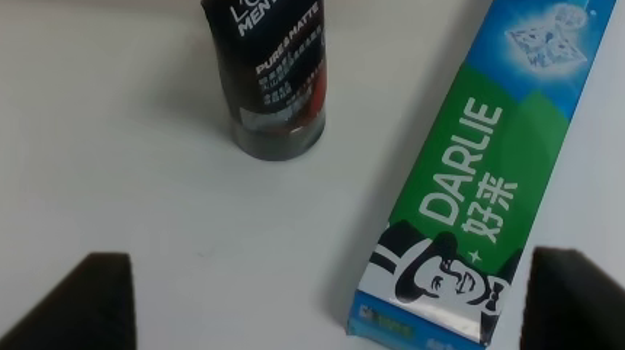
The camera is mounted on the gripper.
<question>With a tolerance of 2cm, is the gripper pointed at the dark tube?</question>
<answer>No</answer>
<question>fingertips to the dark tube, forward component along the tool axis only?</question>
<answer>Roughly 23.9cm</answer>
